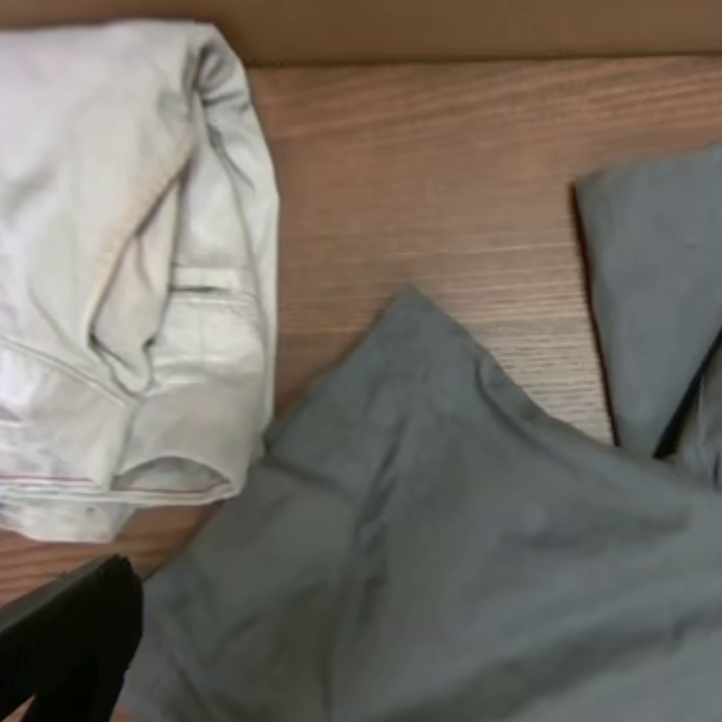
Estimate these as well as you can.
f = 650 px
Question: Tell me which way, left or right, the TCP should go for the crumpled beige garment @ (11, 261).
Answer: left

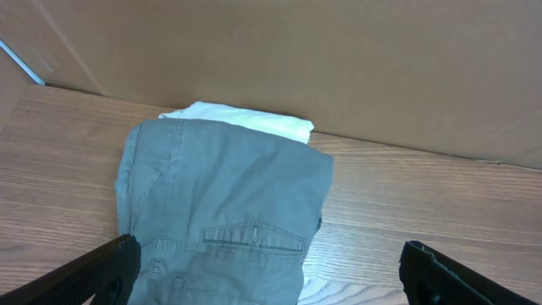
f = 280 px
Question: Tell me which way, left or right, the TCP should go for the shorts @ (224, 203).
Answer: left

